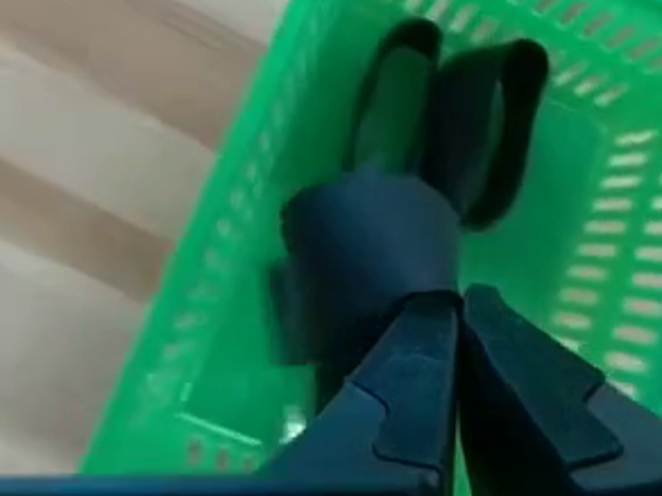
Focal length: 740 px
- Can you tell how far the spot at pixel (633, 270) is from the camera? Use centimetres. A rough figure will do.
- 19 cm
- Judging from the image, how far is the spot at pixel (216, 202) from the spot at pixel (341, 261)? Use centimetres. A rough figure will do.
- 4 cm
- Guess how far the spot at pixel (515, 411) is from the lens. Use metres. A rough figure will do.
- 0.07 m
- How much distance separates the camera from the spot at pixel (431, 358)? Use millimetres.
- 79 mm
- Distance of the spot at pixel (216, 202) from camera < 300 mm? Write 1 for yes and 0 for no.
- 1
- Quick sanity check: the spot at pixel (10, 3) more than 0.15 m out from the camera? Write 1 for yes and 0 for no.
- 1
